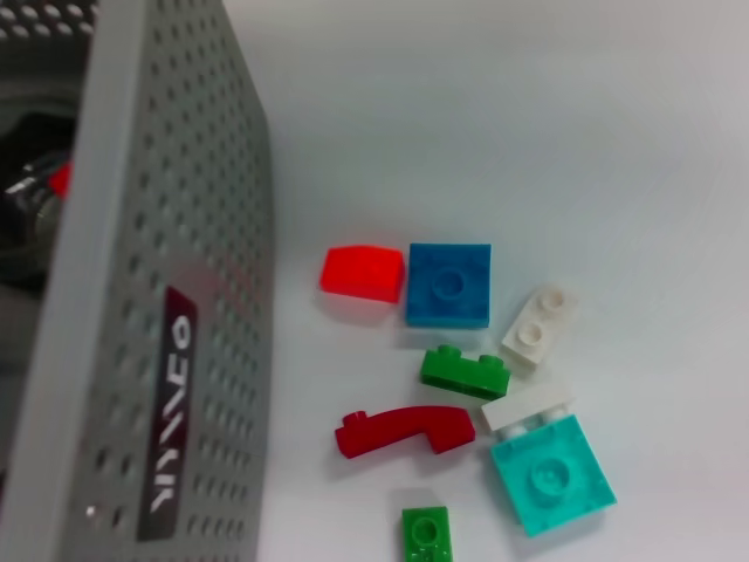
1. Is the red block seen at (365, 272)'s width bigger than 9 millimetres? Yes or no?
Yes
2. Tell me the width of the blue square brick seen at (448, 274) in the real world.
31 millimetres
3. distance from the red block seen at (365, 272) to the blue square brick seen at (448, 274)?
32 millimetres
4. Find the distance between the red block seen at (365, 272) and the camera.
275 millimetres
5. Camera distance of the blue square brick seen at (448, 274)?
277 millimetres
